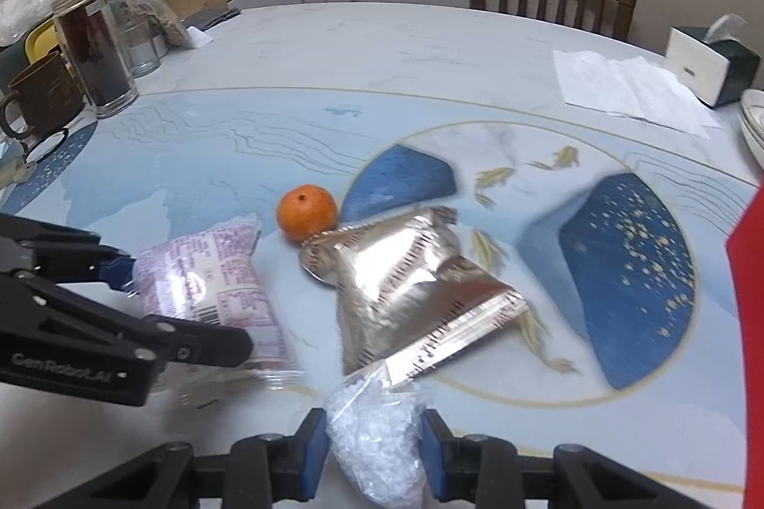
Query: In this image, is the orange narrower than 0.02 m? Reply YES or NO.
Result: NO
Query: Tell me how far it is between the mug near column 49, row 98 and the shiny silver snack bag near column 412, row 301. Reply in plain English.
Result: The 3D distance between the mug near column 49, row 98 and the shiny silver snack bag near column 412, row 301 comes to 0.581 m.
Query: farther from camera: the mug near column 49, row 98 or the shiny silver snack bag near column 412, row 301? Reply in plain English.
Result: Comparing how far the mug near column 49, row 98 and the shiny silver snack bag near column 412, row 301 are from the camera, the farther is the mug.
